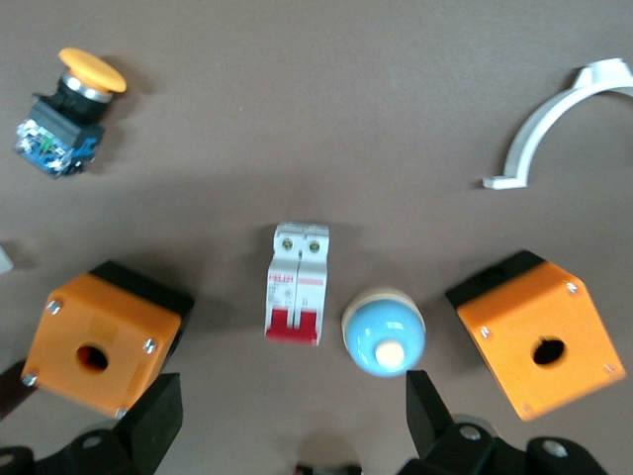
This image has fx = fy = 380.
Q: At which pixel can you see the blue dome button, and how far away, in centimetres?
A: 385,332, 26.7 centimeters
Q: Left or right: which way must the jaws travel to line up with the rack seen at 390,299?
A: This image doesn't seem to have a rack in it.
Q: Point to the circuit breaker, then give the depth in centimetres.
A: 299,282, 23.2 centimeters
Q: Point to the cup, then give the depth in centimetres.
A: I'd need a view that shows the cup, and this one doesn't.
